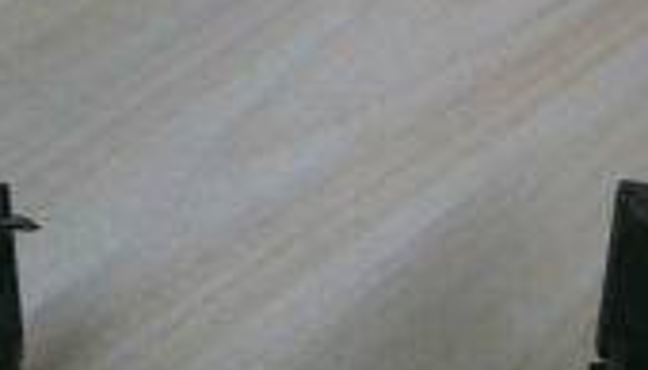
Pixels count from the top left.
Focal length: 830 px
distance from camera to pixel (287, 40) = 13.5 cm
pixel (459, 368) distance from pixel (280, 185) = 3.6 cm
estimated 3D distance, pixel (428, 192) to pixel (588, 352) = 3.2 cm
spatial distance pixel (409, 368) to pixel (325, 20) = 5.8 cm
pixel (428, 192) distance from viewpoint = 12.8 cm
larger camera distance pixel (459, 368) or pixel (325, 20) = pixel (325, 20)
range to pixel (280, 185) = 12.4 cm
